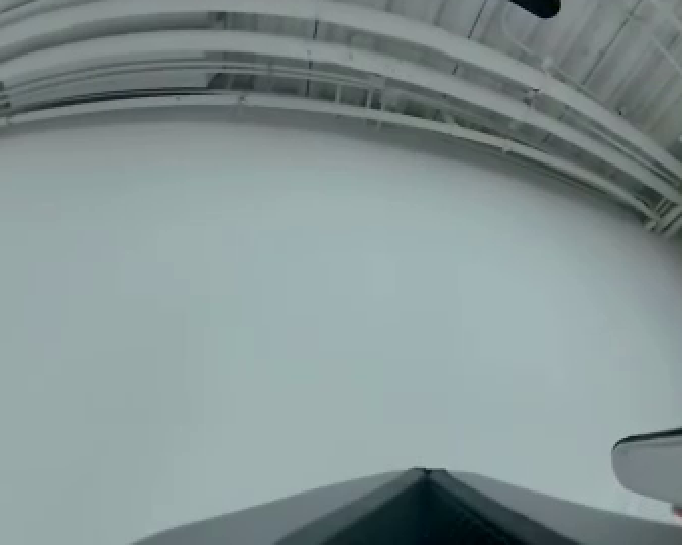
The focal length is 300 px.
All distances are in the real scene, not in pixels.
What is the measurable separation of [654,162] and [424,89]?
1648mm

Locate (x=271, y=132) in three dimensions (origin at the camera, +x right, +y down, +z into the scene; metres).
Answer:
(-0.314, -0.609, 1.335)

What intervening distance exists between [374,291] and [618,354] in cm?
100.7

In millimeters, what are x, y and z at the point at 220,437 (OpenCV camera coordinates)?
(-267, 333, 588)

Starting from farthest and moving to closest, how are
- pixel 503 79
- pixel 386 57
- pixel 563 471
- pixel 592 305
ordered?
pixel 503 79
pixel 386 57
pixel 592 305
pixel 563 471

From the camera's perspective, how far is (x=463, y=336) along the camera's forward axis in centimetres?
81.1

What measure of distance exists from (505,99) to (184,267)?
4.784ft

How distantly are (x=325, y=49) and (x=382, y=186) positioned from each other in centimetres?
59.1

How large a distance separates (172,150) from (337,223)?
749 mm

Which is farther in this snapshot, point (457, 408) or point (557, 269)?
point (557, 269)

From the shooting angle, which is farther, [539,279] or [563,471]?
[539,279]

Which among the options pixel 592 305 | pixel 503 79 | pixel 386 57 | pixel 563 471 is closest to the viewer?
pixel 563 471

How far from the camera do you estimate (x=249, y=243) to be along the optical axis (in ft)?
3.038

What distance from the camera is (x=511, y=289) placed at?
0.958 meters

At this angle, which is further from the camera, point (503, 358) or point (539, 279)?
point (539, 279)

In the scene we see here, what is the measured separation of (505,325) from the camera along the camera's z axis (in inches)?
33.68

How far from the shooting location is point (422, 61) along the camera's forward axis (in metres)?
1.402

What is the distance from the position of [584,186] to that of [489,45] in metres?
1.120

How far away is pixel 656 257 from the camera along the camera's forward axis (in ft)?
4.690

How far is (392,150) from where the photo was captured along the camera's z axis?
1396mm

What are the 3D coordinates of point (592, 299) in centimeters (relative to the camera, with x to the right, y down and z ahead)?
(105.2, 8.1, 101.2)

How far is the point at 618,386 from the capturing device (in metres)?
0.754

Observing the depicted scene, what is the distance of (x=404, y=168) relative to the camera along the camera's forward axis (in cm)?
131.5
